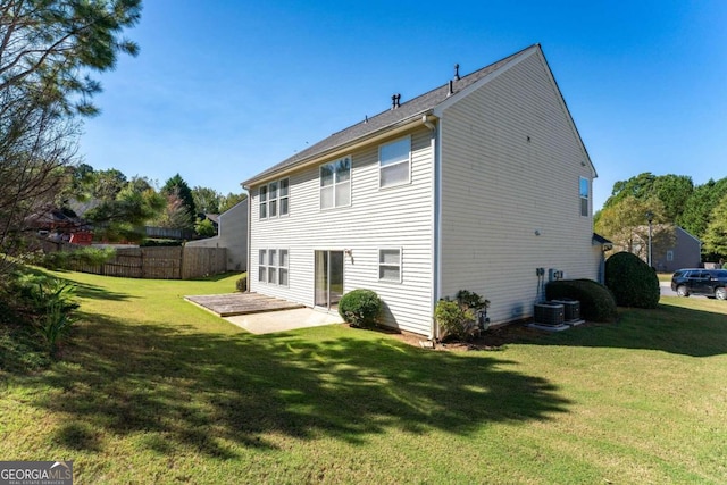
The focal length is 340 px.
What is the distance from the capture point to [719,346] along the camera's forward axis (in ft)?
25.9

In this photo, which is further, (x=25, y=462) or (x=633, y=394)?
(x=633, y=394)

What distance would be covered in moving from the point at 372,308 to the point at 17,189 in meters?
7.08

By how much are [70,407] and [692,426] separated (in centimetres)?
721

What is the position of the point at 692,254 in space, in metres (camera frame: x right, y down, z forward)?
(35.81, 1.36, 37.12)

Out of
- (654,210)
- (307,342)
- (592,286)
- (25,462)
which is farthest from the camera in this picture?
(654,210)

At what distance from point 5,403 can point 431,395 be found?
198 inches

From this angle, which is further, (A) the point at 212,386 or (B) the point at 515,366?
(B) the point at 515,366

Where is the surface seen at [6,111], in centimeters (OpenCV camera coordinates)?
(-528, -193, 504)

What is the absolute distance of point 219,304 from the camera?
11805 mm

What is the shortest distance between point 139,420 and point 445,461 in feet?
10.6

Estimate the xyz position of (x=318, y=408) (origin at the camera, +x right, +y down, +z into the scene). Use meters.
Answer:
(-0.56, 2.08, 4.29)

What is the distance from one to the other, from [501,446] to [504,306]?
6670mm

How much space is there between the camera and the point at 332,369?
586 centimetres

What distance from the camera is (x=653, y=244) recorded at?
34.2 m

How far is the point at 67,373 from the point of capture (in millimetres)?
4645

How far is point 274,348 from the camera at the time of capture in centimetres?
708

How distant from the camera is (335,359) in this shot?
643 centimetres

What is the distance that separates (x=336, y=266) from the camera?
433 inches

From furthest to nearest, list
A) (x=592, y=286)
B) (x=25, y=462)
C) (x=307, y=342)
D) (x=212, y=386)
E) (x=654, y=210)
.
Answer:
1. (x=654, y=210)
2. (x=592, y=286)
3. (x=307, y=342)
4. (x=212, y=386)
5. (x=25, y=462)

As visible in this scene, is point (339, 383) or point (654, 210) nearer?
point (339, 383)

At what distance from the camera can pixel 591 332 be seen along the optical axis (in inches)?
352

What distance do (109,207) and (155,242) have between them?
25.7m
